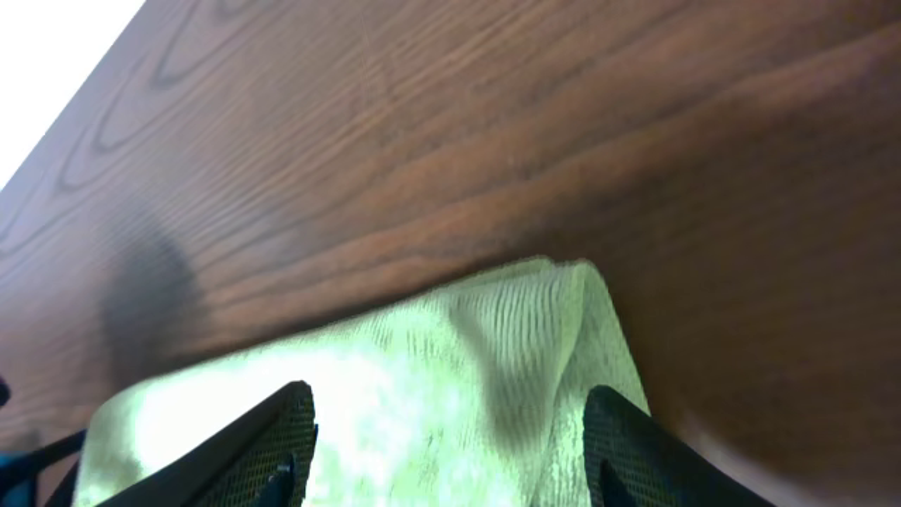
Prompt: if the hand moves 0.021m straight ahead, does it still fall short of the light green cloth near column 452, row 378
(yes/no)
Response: yes

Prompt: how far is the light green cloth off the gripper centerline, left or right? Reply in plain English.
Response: The left-right offset of the light green cloth with respect to the end effector is 0.002m right.

